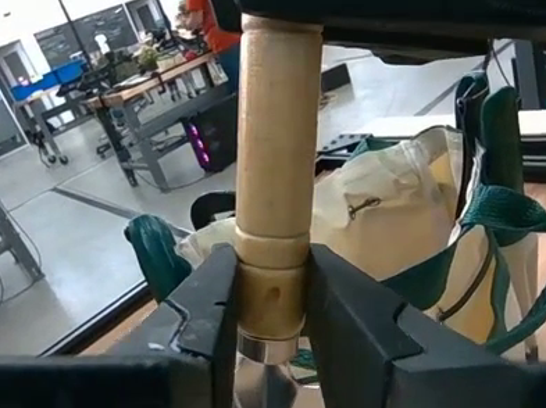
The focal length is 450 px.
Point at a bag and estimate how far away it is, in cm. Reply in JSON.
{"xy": [427, 215], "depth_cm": 28.5}
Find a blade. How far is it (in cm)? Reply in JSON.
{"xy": [266, 387], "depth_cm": 11.1}
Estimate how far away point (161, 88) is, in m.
3.410
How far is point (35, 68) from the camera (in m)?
4.990
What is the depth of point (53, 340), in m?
2.229
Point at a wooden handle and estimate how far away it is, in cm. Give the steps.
Pixel: (281, 45)
Opposite edges: (267, 339), (283, 23)
Size in the image = √((283 - 267)² + (339 - 23)²) = 316 px
Real size ≈ 7.0 cm
Distance = focal length × real size / size in the image = 450 × 7.0 / 316 = 10.0 cm
